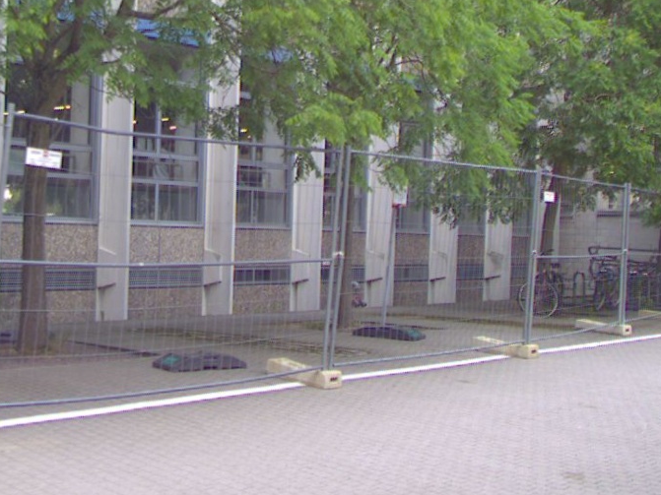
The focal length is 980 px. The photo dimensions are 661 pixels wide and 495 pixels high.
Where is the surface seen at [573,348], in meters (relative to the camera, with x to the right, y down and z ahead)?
(2.68, 1.11, 11.96)

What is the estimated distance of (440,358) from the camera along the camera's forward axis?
10383 mm

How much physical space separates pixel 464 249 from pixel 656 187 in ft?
37.0

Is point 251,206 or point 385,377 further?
point 251,206

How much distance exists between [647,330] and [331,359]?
6.40 meters

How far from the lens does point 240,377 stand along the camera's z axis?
27.4 ft

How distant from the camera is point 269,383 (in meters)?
8.28

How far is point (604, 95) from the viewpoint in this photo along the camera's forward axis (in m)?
15.7

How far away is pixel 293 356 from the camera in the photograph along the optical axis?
8.86 m

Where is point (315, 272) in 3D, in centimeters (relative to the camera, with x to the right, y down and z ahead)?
(-37, 50, 2115)

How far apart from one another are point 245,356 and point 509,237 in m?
18.8

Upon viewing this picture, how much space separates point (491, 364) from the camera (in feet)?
33.7

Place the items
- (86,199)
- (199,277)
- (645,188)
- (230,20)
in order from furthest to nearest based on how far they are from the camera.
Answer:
(199,277)
(86,199)
(645,188)
(230,20)

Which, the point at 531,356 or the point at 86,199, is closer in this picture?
the point at 531,356

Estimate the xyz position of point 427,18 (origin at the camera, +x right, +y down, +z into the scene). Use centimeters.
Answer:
(79, -189, 870)

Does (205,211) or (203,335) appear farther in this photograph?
(205,211)

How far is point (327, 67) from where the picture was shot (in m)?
9.86

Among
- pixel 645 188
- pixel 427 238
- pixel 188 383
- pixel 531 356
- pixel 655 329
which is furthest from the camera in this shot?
pixel 427 238

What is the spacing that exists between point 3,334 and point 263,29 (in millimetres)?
5056

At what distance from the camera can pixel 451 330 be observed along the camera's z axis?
13167 millimetres

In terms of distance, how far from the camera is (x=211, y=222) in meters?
19.4

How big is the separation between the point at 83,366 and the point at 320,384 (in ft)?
6.79

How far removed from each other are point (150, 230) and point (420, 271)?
9574 millimetres
